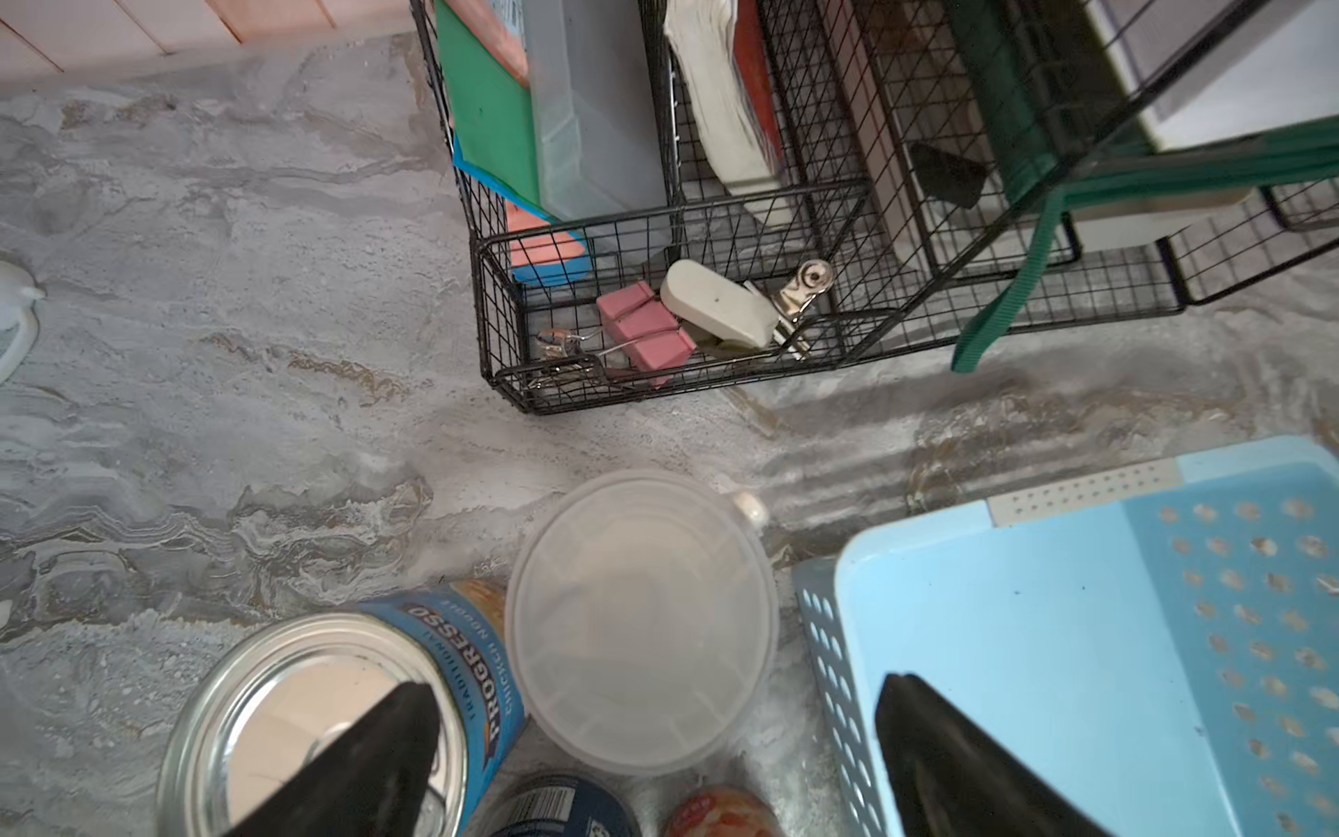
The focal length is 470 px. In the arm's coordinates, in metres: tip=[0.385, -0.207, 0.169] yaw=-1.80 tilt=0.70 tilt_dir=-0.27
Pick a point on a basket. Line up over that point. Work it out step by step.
Basket: pixel (1113, 612)
Where the gripper would land: (656, 674)
Gap right in the image ≈ 0.247 m
Gap up in the image ≈ -0.007 m, ignoring height (the point only appears above the landing spot because of the viewpoint)
Image right, in the arm's axes = (cos(yaw), sin(yaw)) = (cos(-1.80), sin(-1.80)) = (-0.227, -0.974)
Image up, in the arm's axes = (-sin(yaw), cos(yaw)) = (0.974, -0.227)
Move = gap right × image right + gap up × image up = 0.247 × (-0.227, -0.974) + (-0.007) × (0.974, -0.227) = (-0.063, -0.239) m
Target = tip + move = (0.385, -0.207) + (-0.063, -0.239) = (0.322, -0.446) m
Distance to move = √((-0.063)² + (-0.239)²) = 0.247 m
Lined up already (within 0.02 m)? 0.247 ≥ 0.02, so no
